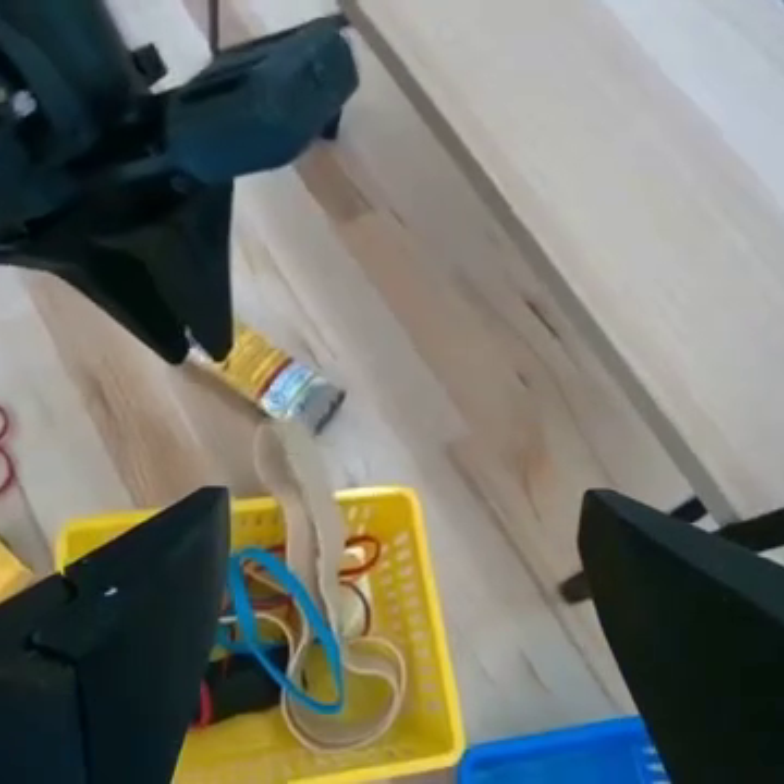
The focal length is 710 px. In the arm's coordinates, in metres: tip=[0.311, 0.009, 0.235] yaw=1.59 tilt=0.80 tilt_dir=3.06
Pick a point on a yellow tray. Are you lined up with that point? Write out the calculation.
Yellow tray: at (245, 750)
Where the gripper would land if it went straight down: (310, 647)
Error right in the image ≈ -0.026 m
Error up in the image ≈ -0.042 m
Image right, in the arm's axes = (cos(yaw), sin(yaw)) = (cos(1.59), sin(1.59)) = (-0.019, 1.000)
Image up, in the arm's axes = (-sin(yaw), cos(yaw)) = (-1.000, -0.019)
Move = error right × image right + error up × image up = -0.026 × (-0.019, 1.000) + (-0.042) × (-1.000, -0.019) = (0.042, -0.025) m
Target = tip + move = (0.311, 0.009) + (0.042, -0.025) = (0.353, -0.016) m
Distance to move = √(0.042² + (-0.025)²) = 0.049 m
Lined up (within 0.02 m)? 0.049 ≥ 0.02, so no
